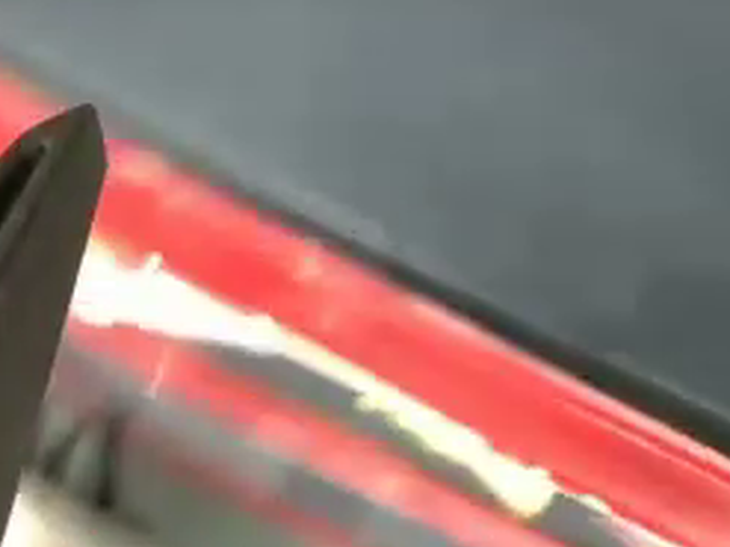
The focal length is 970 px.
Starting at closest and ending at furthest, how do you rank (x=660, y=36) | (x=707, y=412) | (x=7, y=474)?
(x=7, y=474) < (x=707, y=412) < (x=660, y=36)

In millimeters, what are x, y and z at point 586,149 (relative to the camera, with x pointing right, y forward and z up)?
(65, 284, 37)

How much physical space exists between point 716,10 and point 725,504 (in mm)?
151

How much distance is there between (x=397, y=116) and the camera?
284 millimetres

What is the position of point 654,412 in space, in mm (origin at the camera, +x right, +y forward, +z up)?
(76, 260, -36)

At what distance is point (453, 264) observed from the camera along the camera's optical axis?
27.0 cm

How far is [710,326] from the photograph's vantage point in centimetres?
26.8

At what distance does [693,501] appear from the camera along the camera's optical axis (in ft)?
0.885

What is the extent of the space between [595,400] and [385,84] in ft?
0.356

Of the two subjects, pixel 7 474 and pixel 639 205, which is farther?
pixel 639 205

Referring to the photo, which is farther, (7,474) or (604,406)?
(604,406)

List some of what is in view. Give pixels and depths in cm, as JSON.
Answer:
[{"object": "red lip", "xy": [338, 323], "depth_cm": 27.5}]

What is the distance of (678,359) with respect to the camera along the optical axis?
26.4 centimetres

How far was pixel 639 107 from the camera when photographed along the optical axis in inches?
11.40

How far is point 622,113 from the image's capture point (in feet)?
0.948

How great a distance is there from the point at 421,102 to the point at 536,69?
38 mm

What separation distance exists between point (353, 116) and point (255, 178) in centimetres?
3.4

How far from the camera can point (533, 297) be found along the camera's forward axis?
0.268m
